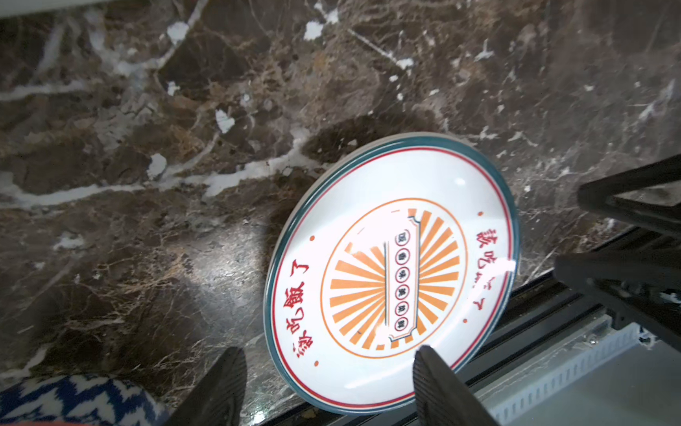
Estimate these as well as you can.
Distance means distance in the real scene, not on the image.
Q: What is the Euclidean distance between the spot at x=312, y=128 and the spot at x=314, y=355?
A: 13.4 cm.
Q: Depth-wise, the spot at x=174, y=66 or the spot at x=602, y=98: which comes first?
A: The spot at x=174, y=66.
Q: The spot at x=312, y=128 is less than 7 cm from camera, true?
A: No.
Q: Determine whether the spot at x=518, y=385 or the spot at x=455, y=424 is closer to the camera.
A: The spot at x=455, y=424.
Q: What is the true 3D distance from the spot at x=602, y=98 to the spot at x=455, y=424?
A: 27.1 cm.
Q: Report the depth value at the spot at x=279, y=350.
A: 15.3 cm.
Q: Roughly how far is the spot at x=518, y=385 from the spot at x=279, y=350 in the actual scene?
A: 27.1 cm.
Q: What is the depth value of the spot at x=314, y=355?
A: 17.3 cm.
